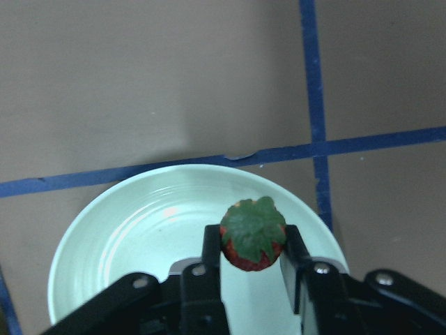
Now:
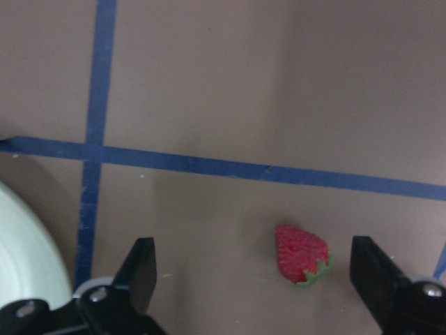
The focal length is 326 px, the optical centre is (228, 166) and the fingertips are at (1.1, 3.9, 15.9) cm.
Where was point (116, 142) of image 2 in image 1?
[336, 136]
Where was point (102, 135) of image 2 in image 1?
[324, 132]
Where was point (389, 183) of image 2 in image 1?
out of view
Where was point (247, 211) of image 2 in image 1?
out of view
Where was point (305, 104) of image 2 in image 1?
out of view
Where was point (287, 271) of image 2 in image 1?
out of view
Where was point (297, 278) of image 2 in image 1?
out of view
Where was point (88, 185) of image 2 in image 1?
[320, 176]
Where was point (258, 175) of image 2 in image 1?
out of view
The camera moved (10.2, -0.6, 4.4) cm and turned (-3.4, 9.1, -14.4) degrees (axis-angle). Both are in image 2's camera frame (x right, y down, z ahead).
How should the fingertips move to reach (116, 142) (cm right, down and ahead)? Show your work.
In image 1: (336, 136)
Lens distortion: small
With the camera's turn undone = (336, 136) rotated by (3.4, -9.1, 14.4) degrees = (288, 139)
Parallax in x = 288 - 116 = 172 px
Pixels from centre = 288 - 228 = 60 px
Depth = (focal length · move right - pixels from centre · move ahead) / parallax = (326 · 10.2 - 60 · 4.4) / 172 = (3325.2 - 264) / 172 = 3061.2 / 172 = 17.8 cm
Right of the camera = (x - centre x) · depth / focal length = (116 - 228) · 17.8 / 326 = -6.1 cm
Down from the camera = (y - centre y) · depth / focal length = (142 - 166) · 17.8 / 326 = -1.3 cm
From the fingertips = (right, down, depth) - fingertips = (-6.1, -1.3, 17.8) - (1.1, 3.9, 15.9) = (-7.2, -5.2, 1.9) cm
Would closing now pinch that exact spot? no
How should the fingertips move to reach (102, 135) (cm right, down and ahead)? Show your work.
In image 1: (324, 132)
Lens distortion: small
With the camera's turn undone = (324, 132) rotated by (3.4, -9.1, 14.4) degrees = (278, 132)
Parallax in x = 278 - 102 = 176 px
Pixels from centre = 278 - 228 = 50 px
Depth = (focal length · move right - pixels from centre · move ahead) / parallax = (326 · 10.2 - 50 · 4.4) / 176 = (3325.2 - 220) / 176 = 3105.2 / 176 = 17.6 cm
Right of the camera = (x - centre x) · depth / focal length = (102 - 228) · 17.6 / 326 = -6.8 cm
Down from the camera = (y - centre y) · depth / focal length = (135 - 166) · 17.6 / 326 = -1.7 cm
From the fingertips = (right, down, depth) - fingertips = (-6.8, -1.7, 17.6) - (1.1, 3.9, 15.9) = (-7.9, -5.6, 1.7) cm
Would closing now pinch that exact spot? no
